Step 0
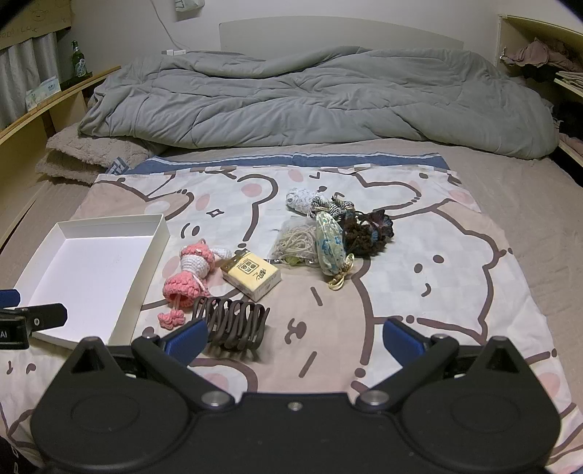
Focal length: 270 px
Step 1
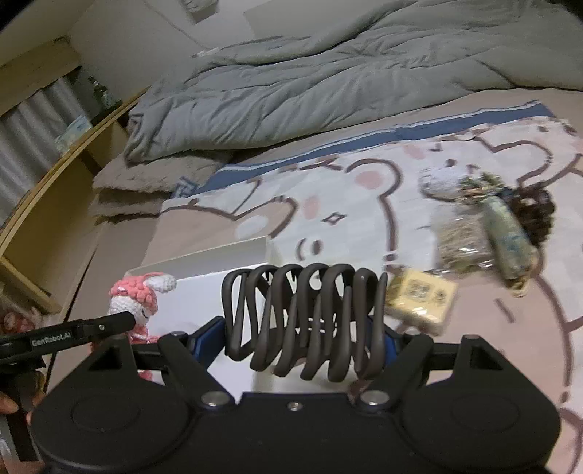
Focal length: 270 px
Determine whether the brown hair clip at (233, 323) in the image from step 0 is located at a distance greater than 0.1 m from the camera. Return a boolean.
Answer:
True
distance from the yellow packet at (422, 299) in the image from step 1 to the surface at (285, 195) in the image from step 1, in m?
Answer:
0.311 m
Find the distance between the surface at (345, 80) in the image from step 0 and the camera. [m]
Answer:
0.798 m
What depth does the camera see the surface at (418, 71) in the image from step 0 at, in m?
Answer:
0.802 m
